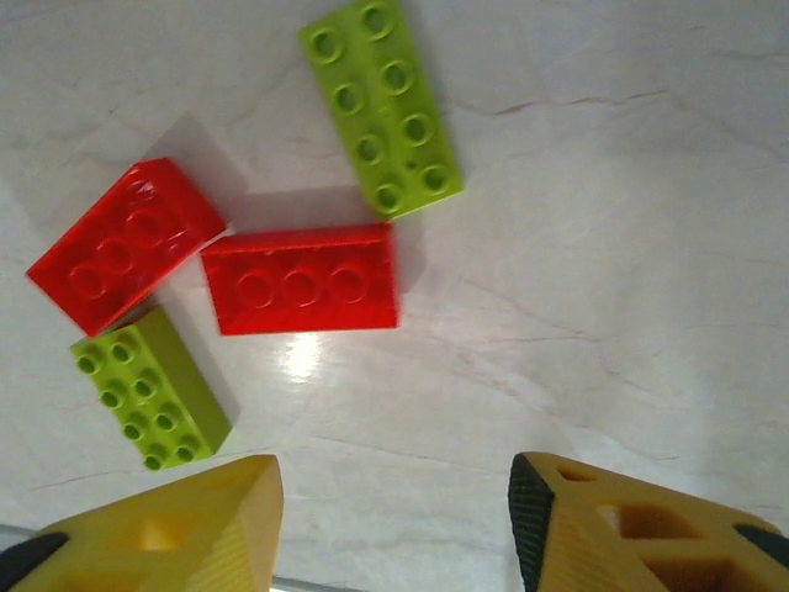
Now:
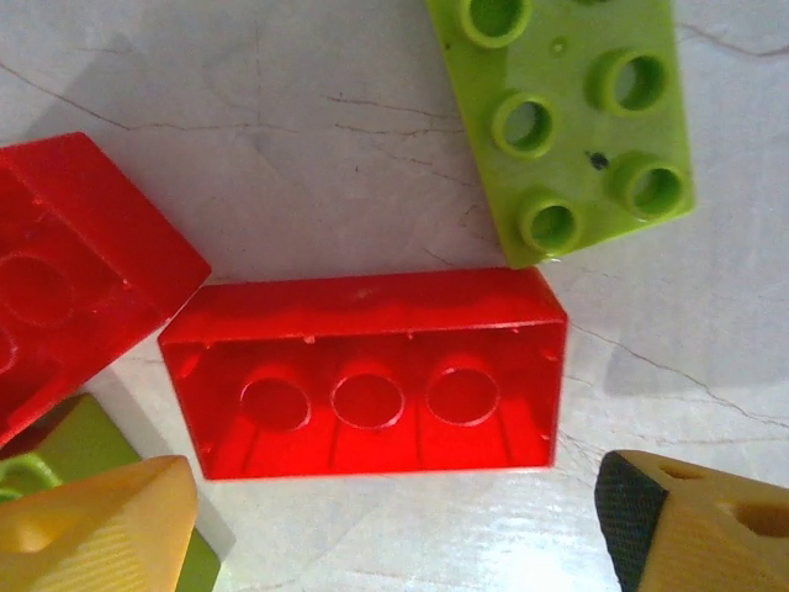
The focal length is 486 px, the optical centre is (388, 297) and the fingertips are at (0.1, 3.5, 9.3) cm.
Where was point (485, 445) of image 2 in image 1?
[361, 315]
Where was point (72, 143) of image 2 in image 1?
[163, 162]
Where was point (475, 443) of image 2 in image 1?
[355, 313]
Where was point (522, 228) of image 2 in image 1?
[373, 199]
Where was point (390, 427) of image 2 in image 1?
[312, 304]
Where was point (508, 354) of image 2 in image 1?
[367, 262]
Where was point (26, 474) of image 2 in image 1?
[130, 337]
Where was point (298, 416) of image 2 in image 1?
[267, 297]
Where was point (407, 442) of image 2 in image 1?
[321, 312]
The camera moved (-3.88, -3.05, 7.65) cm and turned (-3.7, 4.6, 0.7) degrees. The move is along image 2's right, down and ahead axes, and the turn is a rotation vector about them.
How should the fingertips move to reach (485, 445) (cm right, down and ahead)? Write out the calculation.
In image 1: (361, 315)
Lens distortion: small
With the camera's turn undone = (361, 315) rotated by (3.7, -4.6, -0.7) degrees = (322, 284)
Disparity in x = 322 - 485 = -163 px
Pixels from centre = 322 - 388 = -66 px
Depth = (focal length × move right - pixels from centre × move ahead) / disparity = (486 × (-3.88) - (-66) × 7.65) / (-163) = (-1885.68 - (-504.9)) / (-163) = -1380.78 / (-163) = 8.5 cm
Right of the camera = (x - centre x) × depth / focal length = (485 - 388) × 8.5 / 486 = 1.7 cm
Down from the camera = (y - centre y) × depth / focal length = (445 - 297) × 8.5 / 486 = 2.6 cm
From the fingertips = (right, down, depth) - fingertips = (1.7, 2.6, 8.5) - (0.1, 3.5, 9.3) = (1.6, -0.9, -0.8) cm
Between the fingers? maybe
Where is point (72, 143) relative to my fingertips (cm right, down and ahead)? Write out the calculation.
In image 1: (163, 162)
Lens distortion: small
With the camera's turn undone = (163, 162) rotated by (3.7, -4.6, -0.7) degrees = (106, 124)
Disparity in x = 106 - 72 = 34 px
Pixels from centre = 106 - 388 = -282 px
Depth = (focal length × move right - pixels from centre × move ahead) / disparity = (486 × (-3.88) - (-282) × 7.65) / 34 = (-1885.68 - (-2157.3)) / 34 = 271.62 / 34 = 8.0 cm
Right of the camera = (x - centre x) × depth / focal length = (72 - 388) × 8.0 / 486 = -5.2 cm
Down from the camera = (y - centre y) × depth / focal length = (143 - 297) × 8.0 / 486 = -2.5 cm
From the fingertips = (right, down, depth) - fingertips = (-5.2, -2.5, 8.0) - (0.1, 3.5, 9.3) = (-5.3, -6.0, -1.3) cm
Between the fingers? no
